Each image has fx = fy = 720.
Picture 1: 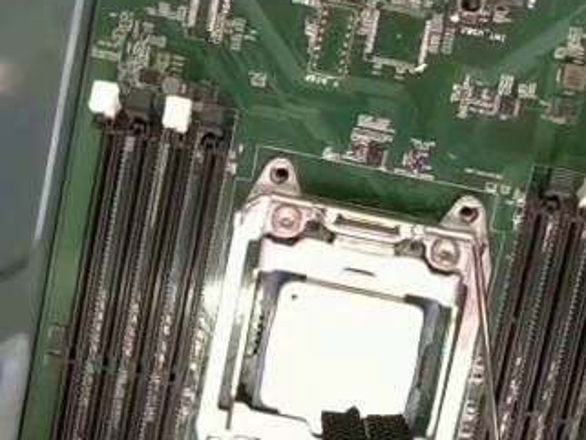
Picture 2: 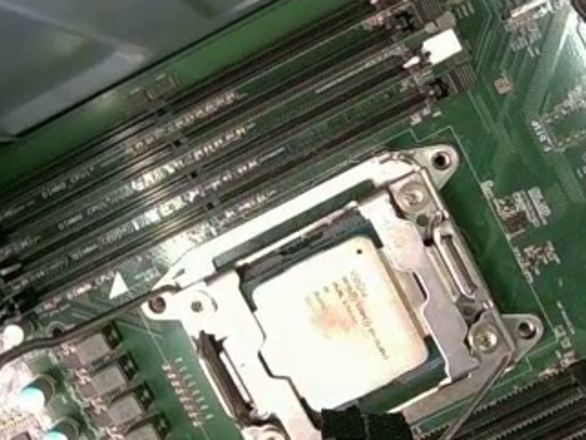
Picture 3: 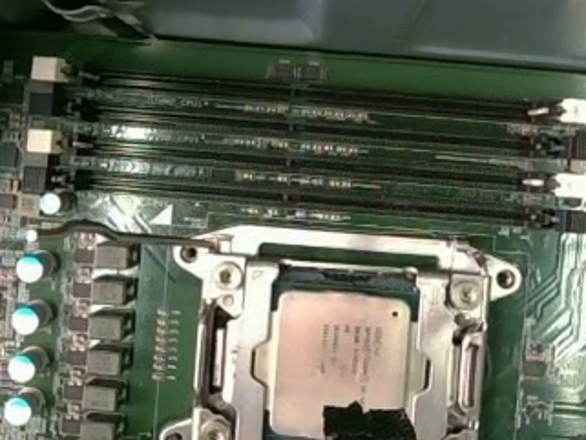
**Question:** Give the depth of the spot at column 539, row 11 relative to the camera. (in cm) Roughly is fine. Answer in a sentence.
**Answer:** I'd estimate 15 cm.

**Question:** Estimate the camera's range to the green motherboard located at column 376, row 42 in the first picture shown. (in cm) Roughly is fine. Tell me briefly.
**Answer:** 20 cm, roughly.

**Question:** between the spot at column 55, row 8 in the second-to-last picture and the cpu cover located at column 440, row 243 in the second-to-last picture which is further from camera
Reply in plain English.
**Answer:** The cpu cover located at column 440, row 243 in the second-to-last picture.

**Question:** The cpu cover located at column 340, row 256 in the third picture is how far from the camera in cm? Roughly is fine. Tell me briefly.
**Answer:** Somewhere near 21 cm.

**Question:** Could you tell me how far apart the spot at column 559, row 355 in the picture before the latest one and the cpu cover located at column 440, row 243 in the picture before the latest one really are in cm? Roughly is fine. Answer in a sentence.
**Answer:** I get 5 cm.

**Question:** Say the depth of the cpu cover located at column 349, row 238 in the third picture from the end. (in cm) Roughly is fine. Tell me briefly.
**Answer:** Maybe 21 cm.

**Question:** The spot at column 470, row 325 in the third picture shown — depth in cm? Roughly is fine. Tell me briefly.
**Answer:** Estimated at 21 cm.

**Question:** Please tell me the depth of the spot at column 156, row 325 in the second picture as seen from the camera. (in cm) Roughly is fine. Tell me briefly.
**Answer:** Somewhere near 22 cm.

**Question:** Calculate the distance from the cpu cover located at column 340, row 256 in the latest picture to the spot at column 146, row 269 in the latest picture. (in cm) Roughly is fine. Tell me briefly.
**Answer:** Looks like 6 cm.

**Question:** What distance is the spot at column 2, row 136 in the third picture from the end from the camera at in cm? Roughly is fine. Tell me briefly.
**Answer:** 18 cm.

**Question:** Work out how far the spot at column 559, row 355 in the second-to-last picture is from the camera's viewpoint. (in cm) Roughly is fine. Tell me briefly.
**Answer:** Somewhere near 21 cm.

